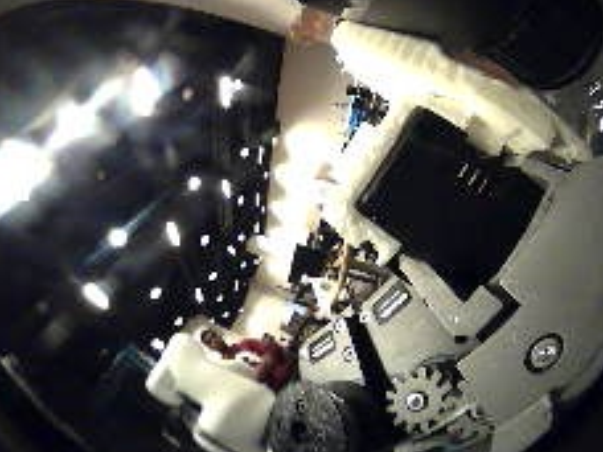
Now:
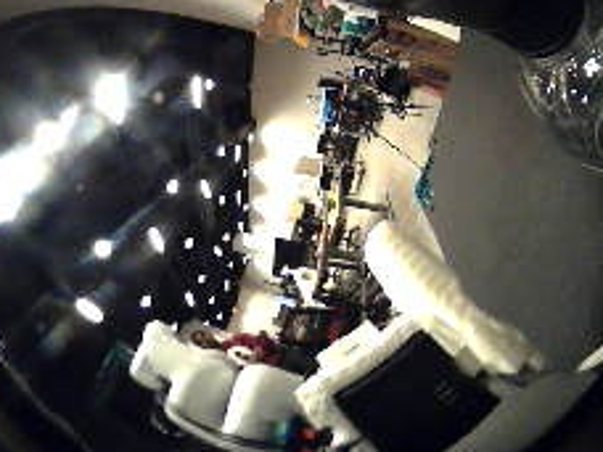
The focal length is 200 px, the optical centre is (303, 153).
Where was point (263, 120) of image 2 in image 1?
[288, 124]
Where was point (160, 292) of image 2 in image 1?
[171, 287]
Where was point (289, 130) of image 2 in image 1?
[314, 136]
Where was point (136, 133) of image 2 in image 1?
[162, 128]
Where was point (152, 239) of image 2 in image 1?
[168, 233]
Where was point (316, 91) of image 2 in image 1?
[343, 98]
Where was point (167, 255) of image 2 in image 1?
[183, 250]
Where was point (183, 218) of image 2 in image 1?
[201, 215]
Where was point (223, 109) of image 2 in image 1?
[249, 110]
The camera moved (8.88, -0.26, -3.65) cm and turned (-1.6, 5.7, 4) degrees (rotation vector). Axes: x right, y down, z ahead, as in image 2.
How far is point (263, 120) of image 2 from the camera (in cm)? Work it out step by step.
In image 1: (288, 124)
Lens distortion: small
With the camera's turn undone = (288, 124) rotated by (1.6, -5.7, -4) degrees = (265, 120)
Shift in x = 265 - 263 = 2 px, too small to triangulate
Depth: about 644.9 cm
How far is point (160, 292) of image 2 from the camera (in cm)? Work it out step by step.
In image 1: (171, 287)
Lens distortion: too large to triangulate
Depth: about 337.6 cm
